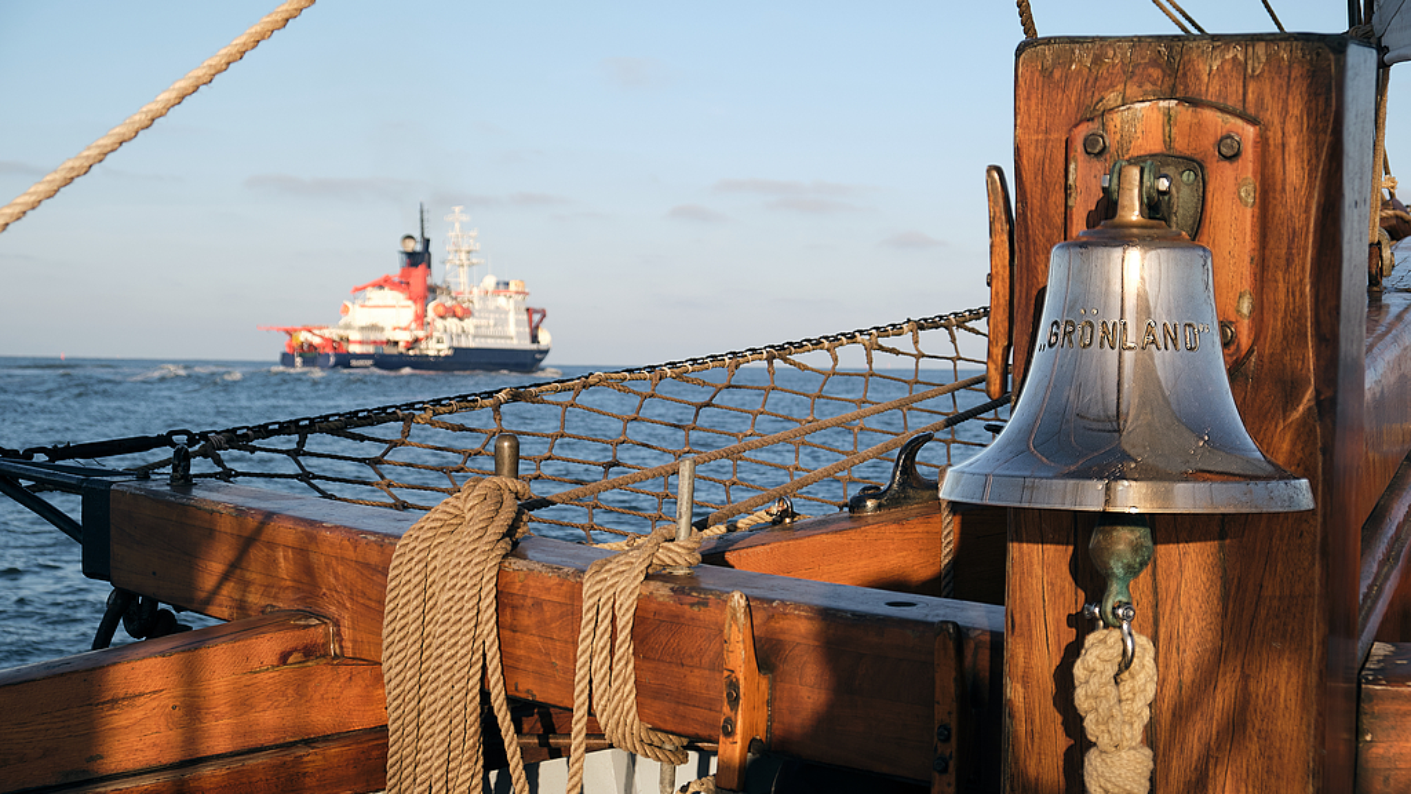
Operator: With the gripper opened to 0.1 meters, will the brass ship bell at column 1127, row 403 fit between the fingers?
Robot: no
Operator: Camera distance of the brass ship bell at column 1127, row 403?
Robot: about 1.11 meters
Operator: So how far away from us is the wooden beam at column 677, row 625 in this picture?
Robot: about 1.51 meters
Operator: Need the brass ship bell at column 1127, row 403's length.
Robot: about 0.36 meters
